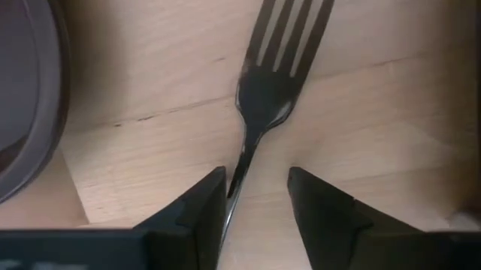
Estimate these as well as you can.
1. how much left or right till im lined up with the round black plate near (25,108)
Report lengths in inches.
4.0 left
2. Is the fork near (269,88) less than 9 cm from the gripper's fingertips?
Yes.
